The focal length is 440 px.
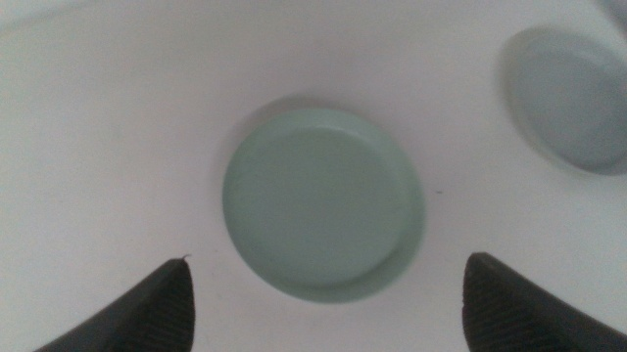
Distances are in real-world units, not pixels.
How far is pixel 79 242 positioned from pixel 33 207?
0.05m

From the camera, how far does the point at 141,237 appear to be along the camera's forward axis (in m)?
0.38

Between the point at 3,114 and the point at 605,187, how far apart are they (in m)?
0.61

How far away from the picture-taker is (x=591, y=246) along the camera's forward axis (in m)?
0.45

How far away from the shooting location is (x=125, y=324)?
84 mm

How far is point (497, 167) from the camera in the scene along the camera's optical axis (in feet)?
1.54

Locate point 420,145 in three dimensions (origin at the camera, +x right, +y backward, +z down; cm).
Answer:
(10.7, -46.4, -3.5)

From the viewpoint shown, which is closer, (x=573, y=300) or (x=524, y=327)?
(x=524, y=327)

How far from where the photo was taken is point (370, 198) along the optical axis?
421 mm

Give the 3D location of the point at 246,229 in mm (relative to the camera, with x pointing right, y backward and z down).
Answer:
(-63, -388, 45)

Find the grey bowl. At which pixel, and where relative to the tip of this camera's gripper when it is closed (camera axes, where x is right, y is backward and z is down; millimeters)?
[574,93], offset (299, -408, -129)

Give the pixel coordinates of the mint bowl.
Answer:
[323, 203]

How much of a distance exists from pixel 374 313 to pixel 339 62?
0.875 ft

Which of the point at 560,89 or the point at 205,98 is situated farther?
the point at 560,89

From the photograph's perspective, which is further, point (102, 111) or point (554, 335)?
point (102, 111)

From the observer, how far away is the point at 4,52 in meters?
0.42

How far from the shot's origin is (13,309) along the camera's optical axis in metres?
0.34

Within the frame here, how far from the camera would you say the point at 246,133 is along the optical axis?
0.43 m

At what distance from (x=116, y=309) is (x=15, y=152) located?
378 mm
